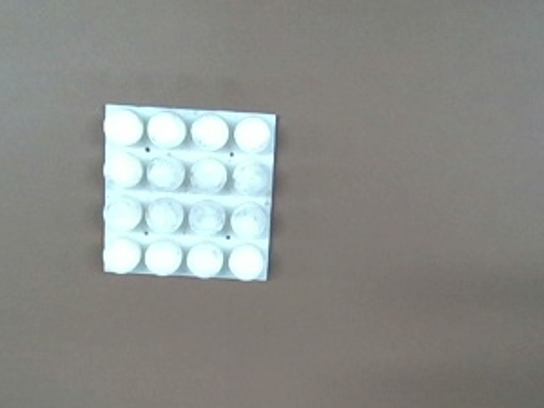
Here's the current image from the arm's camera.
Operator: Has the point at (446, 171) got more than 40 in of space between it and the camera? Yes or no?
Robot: No.
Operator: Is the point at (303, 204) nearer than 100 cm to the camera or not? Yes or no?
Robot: Yes.
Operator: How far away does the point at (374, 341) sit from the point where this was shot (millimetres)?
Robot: ~561 mm.
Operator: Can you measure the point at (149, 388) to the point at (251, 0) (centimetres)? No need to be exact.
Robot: ~31 cm.
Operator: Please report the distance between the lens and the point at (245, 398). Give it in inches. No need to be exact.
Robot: ~22 in.
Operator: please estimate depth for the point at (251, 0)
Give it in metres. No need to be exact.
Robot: ~0.54 m.
